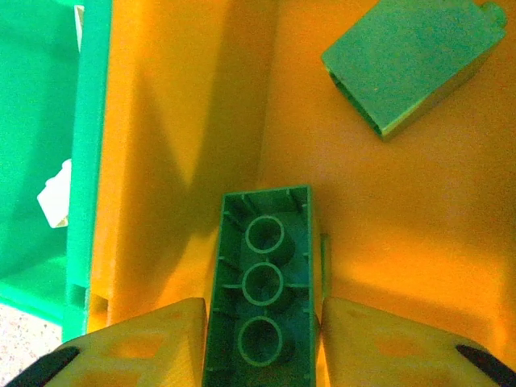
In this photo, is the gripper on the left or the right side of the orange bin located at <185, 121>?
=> Right
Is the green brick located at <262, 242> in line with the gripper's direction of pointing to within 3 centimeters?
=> Yes
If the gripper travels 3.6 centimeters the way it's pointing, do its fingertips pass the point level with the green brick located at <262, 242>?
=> Yes
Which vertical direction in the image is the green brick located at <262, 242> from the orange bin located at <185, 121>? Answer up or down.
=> Down
